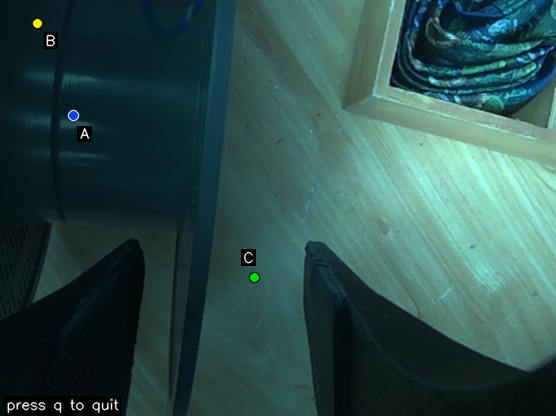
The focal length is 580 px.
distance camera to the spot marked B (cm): 15.2
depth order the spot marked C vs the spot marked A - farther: spot marked C
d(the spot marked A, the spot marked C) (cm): 16.6
